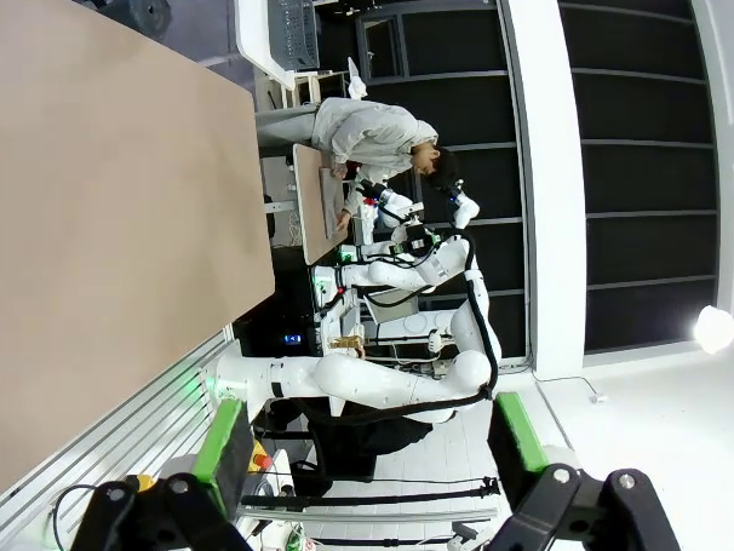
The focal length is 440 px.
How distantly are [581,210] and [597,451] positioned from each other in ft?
8.513

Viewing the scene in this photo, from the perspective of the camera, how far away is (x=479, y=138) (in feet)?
15.362

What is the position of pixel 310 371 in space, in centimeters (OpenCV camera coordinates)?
(-14.3, 24.3, 109.3)

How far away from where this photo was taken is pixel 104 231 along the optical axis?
21.97 inches

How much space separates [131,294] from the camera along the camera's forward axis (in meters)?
0.613

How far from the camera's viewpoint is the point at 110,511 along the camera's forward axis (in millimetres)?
77

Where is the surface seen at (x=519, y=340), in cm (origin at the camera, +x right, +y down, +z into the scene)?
(185.9, 79.4, 511.7)

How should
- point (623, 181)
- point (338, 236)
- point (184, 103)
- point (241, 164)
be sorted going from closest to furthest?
point (184, 103) → point (241, 164) → point (338, 236) → point (623, 181)

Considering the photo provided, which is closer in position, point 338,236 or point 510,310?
point 338,236

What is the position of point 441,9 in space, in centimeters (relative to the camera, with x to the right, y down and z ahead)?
(84.9, -307.2, 436.7)

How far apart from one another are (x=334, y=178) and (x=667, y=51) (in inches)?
186.91

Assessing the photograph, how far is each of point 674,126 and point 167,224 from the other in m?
5.770

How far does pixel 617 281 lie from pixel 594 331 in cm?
68.1

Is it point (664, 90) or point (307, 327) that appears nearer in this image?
point (307, 327)

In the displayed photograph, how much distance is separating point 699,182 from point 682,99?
1.079 m

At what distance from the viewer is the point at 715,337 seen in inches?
91.95

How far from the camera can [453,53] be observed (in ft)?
14.760

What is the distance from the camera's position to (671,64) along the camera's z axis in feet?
13.498

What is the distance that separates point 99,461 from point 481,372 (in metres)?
0.917

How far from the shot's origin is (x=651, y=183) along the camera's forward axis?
4.488 m

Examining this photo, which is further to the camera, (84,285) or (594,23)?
(594,23)

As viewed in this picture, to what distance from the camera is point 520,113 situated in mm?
4462

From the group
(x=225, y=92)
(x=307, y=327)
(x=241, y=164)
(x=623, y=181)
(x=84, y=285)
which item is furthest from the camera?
(x=623, y=181)
